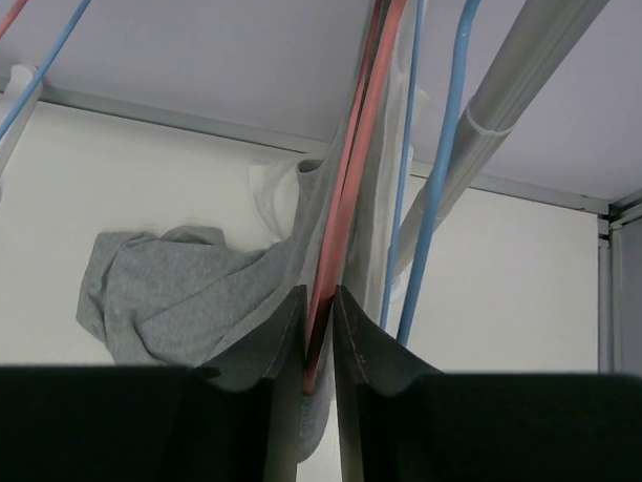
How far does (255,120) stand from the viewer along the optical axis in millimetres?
546

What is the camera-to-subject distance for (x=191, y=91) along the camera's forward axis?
1.690 ft

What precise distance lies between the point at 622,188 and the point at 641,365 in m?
0.223

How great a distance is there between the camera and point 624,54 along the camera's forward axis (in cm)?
34.8

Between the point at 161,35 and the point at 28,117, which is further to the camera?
the point at 28,117

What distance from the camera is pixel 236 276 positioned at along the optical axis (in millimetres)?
474

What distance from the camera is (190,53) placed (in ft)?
1.482

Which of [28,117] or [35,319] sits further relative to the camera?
[28,117]

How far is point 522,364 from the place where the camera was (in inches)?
19.02

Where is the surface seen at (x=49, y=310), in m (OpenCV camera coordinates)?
(-0.316, 0.081, 0.472)

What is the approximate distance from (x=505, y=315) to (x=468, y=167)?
363 millimetres

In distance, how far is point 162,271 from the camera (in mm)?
475

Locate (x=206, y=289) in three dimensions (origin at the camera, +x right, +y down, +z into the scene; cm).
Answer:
(-13.2, 5.6, 47.0)

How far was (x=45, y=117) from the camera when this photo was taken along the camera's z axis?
546 mm

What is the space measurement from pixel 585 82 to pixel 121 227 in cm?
52.9

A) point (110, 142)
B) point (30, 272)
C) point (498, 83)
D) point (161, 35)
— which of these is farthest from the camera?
point (110, 142)

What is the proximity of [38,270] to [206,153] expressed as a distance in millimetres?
246
